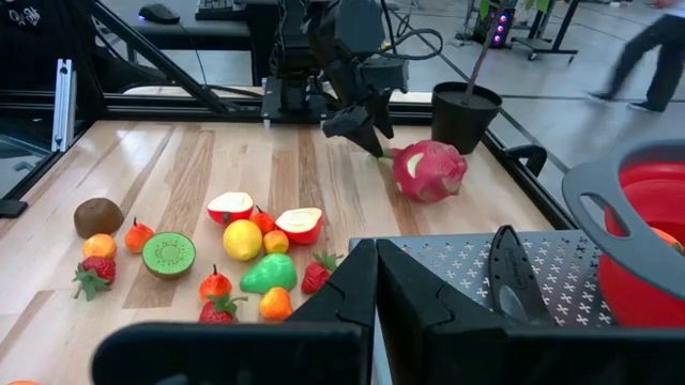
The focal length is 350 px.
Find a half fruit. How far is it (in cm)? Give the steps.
Pixel: (301, 220)
Edge pixels: (276, 226), (321, 226)
Span in pixels = 321 - 276 = 45 px
Real span ≈ 5.4 cm
Distance from the camera = focal length × real span / span in pixels = 350 × 5.4 / 45 = 42.0 cm
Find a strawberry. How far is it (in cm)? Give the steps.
Pixel: (324, 265)
Edge pixels: (305, 292), (329, 255)
Span in pixels = √((329 - 305)² + (292 - 255)²) = 44 px
Real span ≈ 4.6 cm
Distance from the camera = focal length × real span / span in pixels = 350 × 4.6 / 44 = 36.6 cm
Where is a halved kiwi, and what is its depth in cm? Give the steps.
Pixel: (169, 247)
Edge pixels: (169, 232), (169, 278)
Span in pixels = 278 - 232 = 46 px
Real span ≈ 5.0 cm
Distance from the camera = focal length × real span / span in pixels = 350 × 5.0 / 46 = 38.0 cm
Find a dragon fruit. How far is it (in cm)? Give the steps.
Pixel: (429, 164)
Edge pixels: (395, 180), (464, 161)
Span in pixels = √((464 - 395)² + (180 - 161)²) = 72 px
Real span ≈ 9.6 cm
Distance from the camera = focal length × real span / span in pixels = 350 × 9.6 / 72 = 46.7 cm
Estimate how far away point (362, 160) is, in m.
0.59
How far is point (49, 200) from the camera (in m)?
0.45
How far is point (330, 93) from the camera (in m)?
0.71
